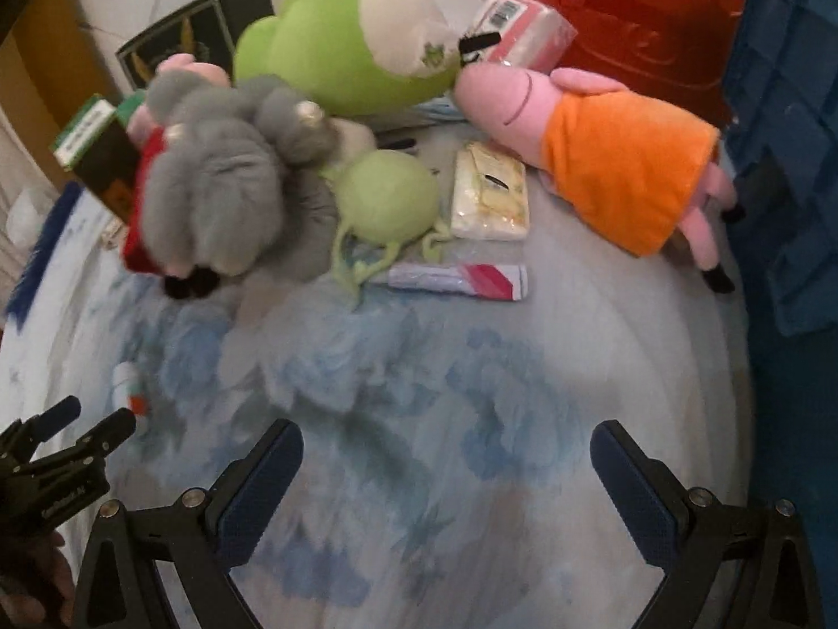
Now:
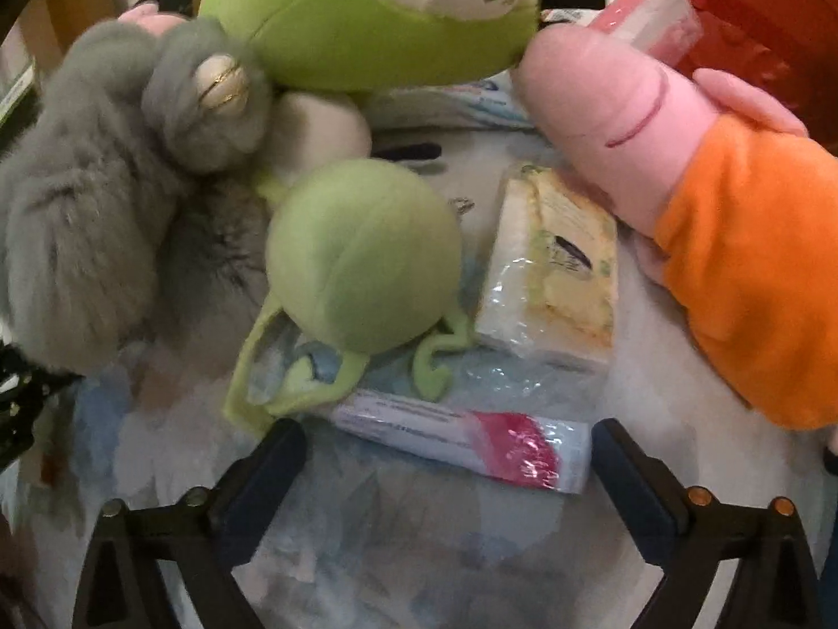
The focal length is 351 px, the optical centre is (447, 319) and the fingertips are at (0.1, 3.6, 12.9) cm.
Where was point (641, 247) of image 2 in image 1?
[543, 177]
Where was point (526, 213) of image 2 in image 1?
[469, 166]
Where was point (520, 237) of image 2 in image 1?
[467, 179]
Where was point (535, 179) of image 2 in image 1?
[471, 148]
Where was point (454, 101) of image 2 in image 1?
[417, 110]
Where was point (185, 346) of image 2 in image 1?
[287, 262]
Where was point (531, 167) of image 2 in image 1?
[469, 142]
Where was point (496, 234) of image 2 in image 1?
[454, 180]
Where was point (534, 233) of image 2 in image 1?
[474, 175]
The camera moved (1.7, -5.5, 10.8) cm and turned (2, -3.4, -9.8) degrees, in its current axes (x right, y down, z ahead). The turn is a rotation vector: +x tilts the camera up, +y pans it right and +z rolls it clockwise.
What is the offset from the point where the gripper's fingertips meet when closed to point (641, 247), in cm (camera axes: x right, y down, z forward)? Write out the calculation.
Match in image 1: (543, 177)
Lens distortion: too large to triangulate
Estimated depth ≈ 13.6 cm
Right of the camera ≈ 8.6 cm
Down from the camera ≈ -3.2 cm
Offset = (right, down, depth) - fingertips = (8.6, -3.2, 13.6) - (0.1, 3.6, 12.9) = (8.5, -6.8, 0.7) cm
Would the fingertips close on that exact spot? no
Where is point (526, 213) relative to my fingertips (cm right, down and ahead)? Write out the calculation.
Match in image 1: (469, 166)
Lens distortion: too large to triangulate
Estimated depth ≈ 13.8 cm
Right of the camera ≈ 3.3 cm
Down from the camera ≈ -4.4 cm
Offset = (right, down, depth) - fingertips = (3.3, -4.4, 13.8) - (0.1, 3.6, 12.9) = (3.2, -8.0, 0.9) cm
Would the fingertips close on that exact spot? no
